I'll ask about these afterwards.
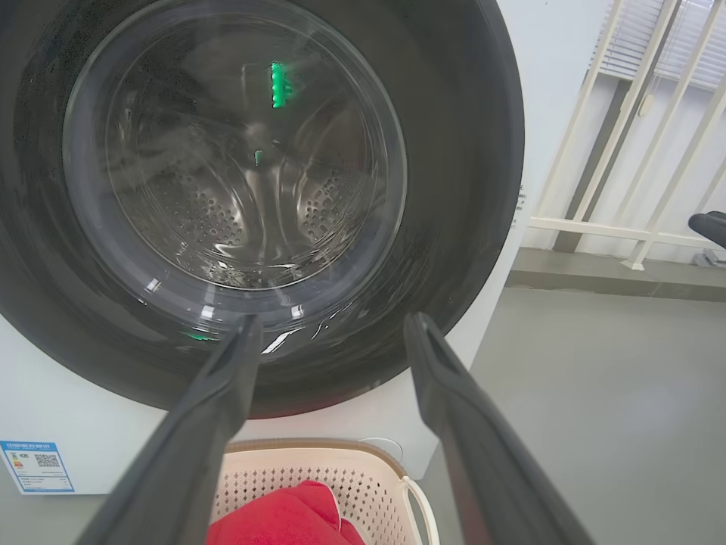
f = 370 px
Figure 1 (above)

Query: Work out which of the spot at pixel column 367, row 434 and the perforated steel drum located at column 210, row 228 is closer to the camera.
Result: The perforated steel drum located at column 210, row 228
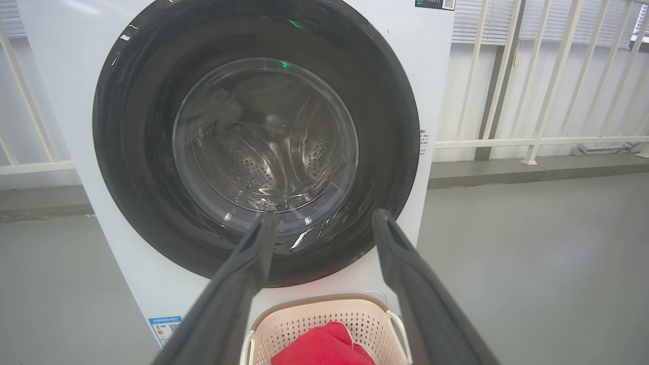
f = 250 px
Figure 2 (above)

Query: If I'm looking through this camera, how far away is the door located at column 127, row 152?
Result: 13.4 inches
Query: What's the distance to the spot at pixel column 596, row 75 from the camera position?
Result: 51.3 inches
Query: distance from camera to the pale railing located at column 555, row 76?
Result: 49.9 inches
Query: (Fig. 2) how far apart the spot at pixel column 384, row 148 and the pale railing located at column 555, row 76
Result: 59.9 inches
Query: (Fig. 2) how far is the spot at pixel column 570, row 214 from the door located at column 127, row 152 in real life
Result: 62.6 inches
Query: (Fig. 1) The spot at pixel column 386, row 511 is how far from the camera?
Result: 18.7 inches
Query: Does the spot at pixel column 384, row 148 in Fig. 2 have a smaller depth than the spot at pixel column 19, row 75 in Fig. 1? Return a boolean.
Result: False
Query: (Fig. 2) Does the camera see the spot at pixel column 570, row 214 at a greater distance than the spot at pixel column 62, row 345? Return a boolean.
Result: True
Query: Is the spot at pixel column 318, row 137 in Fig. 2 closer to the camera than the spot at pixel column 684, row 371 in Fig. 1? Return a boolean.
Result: True
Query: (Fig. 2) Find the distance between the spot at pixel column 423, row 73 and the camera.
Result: 15.5 inches
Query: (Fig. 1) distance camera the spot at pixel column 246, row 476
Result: 18.4 inches
